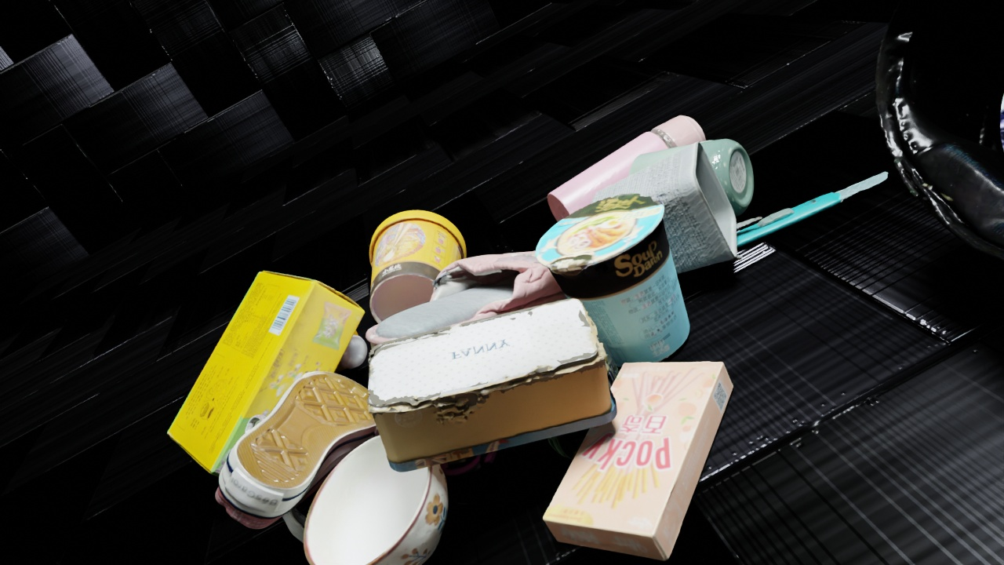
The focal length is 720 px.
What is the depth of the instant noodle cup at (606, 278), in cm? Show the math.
Opposite edges: (596, 201), (632, 362)
Actual size across the line of sight ≈ 13.9 cm
Apparent size = sqrt((632 - 596)^2 + (362 - 201)^2) = 165 px
Distance = focal length * actual size / apparent size = 720 * 13.9 / 165 = 60.7 cm
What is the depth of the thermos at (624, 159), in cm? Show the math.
Opposite edges: (548, 206), (697, 123)
Actual size across the line of sight ≈ 20.8 cm
Apparent size = sqrt((697 - 548)^2 + (206 - 123)^2) = 171 px
Distance = focal length * actual size / apparent size = 720 * 20.8 / 171 = 87.6 cm
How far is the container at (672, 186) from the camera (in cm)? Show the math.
Opposite edges: (667, 150), (733, 259)
Actual size across the line of sight ≈ 11.8 cm
Apparent size = sqrt((733 - 667)^2 + (259 - 150)^2) = 127 px
Distance = focal length * actual size / apparent size = 720 * 11.8 / 127 = 66.9 cm
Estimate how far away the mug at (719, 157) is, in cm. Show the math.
Opposite edges: (637, 157), (750, 203)
Actual size across the line of sight ≈ 12.9 cm
Apparent size = sqrt((750 - 637)^2 + (203 - 157)^2) = 122 px
Distance = focal length * actual size / apparent size = 720 * 12.9 / 122 = 76.1 cm
